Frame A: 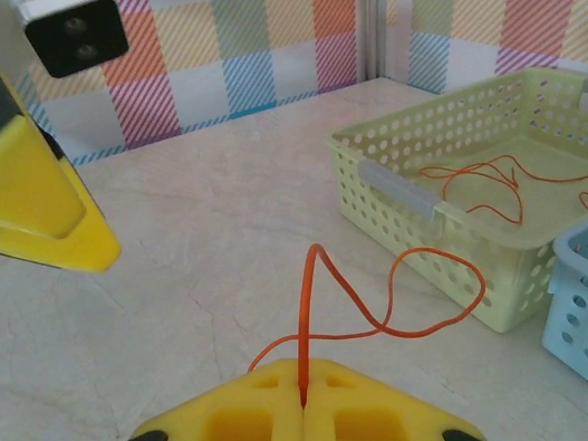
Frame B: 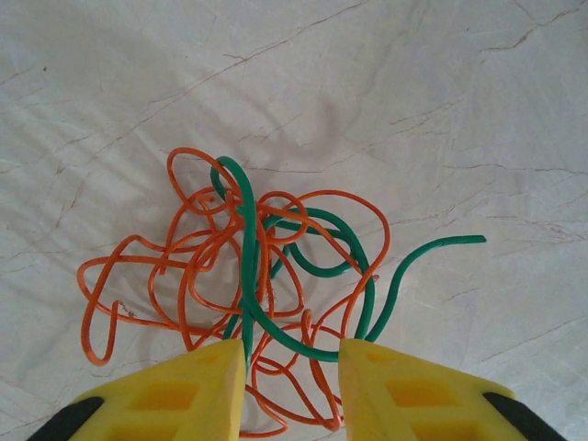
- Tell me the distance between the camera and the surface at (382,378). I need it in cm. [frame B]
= 7.0
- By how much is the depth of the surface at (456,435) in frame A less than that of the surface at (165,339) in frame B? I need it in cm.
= 7.6
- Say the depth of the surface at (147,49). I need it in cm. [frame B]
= 12.5
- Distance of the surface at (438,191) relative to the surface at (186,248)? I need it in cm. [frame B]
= 10.9
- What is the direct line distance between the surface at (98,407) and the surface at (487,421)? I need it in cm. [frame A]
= 23.4
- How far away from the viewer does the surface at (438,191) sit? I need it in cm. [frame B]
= 15.8
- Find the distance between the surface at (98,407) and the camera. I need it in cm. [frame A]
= 27.7
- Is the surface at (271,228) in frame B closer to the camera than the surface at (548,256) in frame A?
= Yes.
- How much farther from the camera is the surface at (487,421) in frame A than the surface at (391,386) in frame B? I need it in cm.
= 17.5
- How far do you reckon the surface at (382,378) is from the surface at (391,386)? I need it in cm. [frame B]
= 0.2
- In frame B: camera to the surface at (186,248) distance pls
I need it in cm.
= 13.4
